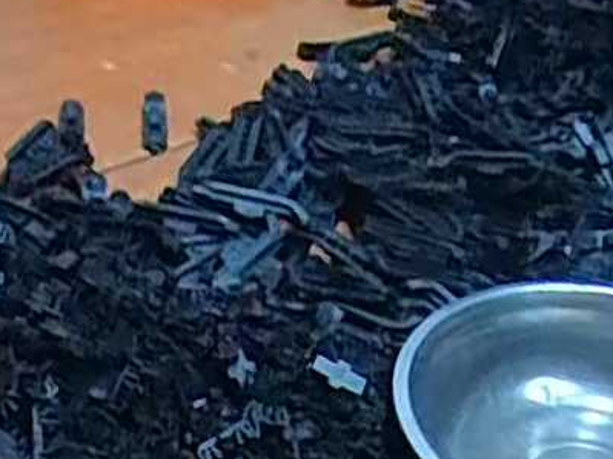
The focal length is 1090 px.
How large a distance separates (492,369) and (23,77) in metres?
0.51

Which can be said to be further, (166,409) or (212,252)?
(212,252)

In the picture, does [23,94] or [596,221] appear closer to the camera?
[596,221]

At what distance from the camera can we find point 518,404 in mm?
586

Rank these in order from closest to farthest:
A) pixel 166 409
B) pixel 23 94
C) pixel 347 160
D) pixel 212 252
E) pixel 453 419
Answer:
pixel 166 409 → pixel 453 419 → pixel 212 252 → pixel 347 160 → pixel 23 94

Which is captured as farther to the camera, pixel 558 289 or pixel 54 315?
pixel 558 289

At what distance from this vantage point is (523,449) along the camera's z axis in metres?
0.56

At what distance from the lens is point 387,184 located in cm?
75.3

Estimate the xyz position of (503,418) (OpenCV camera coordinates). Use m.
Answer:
(0.105, 0.102, 0.578)

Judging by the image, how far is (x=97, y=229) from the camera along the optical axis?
68.1cm

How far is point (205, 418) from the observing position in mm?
500

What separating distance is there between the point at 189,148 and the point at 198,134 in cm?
1.4

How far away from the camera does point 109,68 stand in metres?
0.97

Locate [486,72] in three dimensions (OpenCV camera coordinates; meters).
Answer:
(0.155, -0.136, 0.934)

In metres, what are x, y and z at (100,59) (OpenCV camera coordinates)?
(-0.178, -0.148, 0.973)

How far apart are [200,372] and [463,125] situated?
37.1 cm

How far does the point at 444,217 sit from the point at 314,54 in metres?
0.33

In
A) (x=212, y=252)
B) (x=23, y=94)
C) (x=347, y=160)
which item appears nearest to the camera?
(x=212, y=252)

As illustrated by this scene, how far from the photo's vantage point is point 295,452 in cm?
49.3

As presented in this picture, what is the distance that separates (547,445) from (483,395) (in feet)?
0.15

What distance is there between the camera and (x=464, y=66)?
95.1cm

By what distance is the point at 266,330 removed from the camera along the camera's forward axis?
564mm
